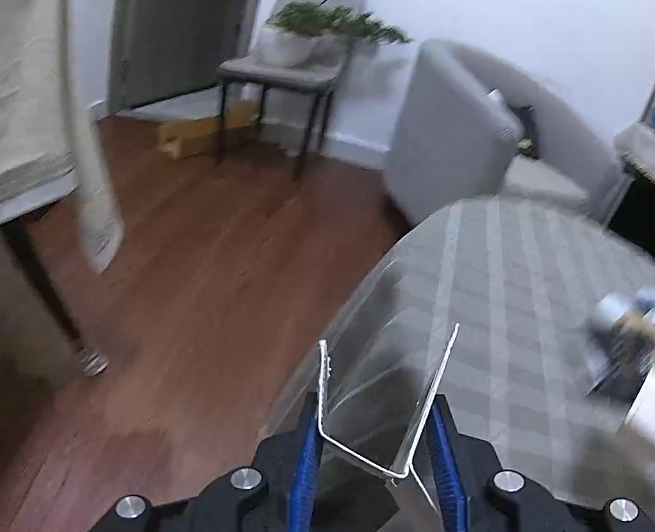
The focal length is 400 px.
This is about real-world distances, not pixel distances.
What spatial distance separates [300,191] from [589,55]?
54.37 inches

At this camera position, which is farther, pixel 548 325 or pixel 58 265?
pixel 58 265

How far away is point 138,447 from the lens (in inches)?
24.24

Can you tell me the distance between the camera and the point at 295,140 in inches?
70.80

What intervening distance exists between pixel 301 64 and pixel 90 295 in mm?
1057

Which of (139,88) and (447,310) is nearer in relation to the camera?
(447,310)

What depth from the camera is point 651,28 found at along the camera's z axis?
1043mm

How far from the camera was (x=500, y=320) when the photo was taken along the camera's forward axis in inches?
9.86

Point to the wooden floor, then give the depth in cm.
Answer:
[174,291], 95.4 cm

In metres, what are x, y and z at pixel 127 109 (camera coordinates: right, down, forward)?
(-1.234, -0.970, 2.053)

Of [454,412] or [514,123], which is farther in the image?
[514,123]

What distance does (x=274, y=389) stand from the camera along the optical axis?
2.567 ft

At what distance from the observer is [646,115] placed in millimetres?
1264

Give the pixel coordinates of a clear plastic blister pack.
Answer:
(388, 394)

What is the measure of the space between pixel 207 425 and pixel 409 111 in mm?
1075

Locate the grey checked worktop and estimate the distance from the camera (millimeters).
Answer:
(513, 343), 234 millimeters

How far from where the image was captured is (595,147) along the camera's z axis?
1.137m

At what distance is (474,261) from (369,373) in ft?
0.427

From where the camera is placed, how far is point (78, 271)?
0.945 meters

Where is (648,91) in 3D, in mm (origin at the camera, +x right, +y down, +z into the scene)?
(1400, -854, 1210)
